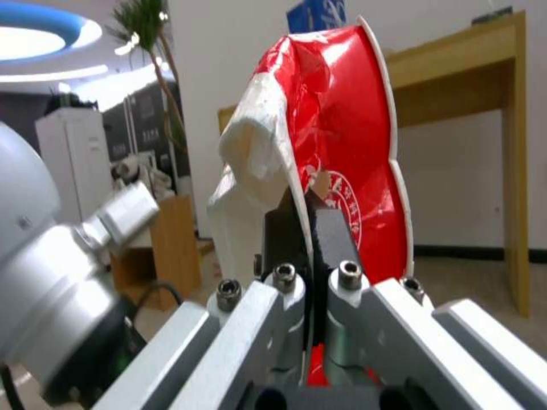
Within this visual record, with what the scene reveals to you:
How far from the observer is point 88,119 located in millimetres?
2494

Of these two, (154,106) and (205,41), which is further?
(154,106)

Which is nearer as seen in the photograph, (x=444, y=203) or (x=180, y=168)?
(x=444, y=203)

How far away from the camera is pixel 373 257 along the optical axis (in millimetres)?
151

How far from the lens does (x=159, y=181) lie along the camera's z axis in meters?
1.717

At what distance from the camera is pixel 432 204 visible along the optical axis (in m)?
1.569

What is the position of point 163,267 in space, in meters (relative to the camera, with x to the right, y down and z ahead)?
(-0.627, 0.268, 1.581)

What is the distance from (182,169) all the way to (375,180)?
3.346 m

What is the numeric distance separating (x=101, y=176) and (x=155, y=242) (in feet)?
4.583

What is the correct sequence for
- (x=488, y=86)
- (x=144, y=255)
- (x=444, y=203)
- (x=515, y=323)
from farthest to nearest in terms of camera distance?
(x=144, y=255), (x=444, y=203), (x=488, y=86), (x=515, y=323)

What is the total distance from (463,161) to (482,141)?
10.7 cm

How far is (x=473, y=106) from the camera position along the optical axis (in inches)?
52.00

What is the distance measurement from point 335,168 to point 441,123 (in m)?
1.650

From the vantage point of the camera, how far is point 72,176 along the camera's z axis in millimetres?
2343

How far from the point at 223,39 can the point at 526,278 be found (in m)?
2.156

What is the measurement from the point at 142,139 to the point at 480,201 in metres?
3.663

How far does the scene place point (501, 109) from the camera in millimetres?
1312

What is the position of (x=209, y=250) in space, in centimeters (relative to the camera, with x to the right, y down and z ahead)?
(-56.1, 30.0, 243.9)

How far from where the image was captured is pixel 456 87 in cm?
131.4

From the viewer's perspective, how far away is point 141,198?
0.841 feet

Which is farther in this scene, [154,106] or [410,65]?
[154,106]

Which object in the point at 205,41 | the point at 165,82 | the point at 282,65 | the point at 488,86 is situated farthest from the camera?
the point at 165,82

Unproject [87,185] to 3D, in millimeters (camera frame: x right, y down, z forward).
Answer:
(-1623, -126, 2419)
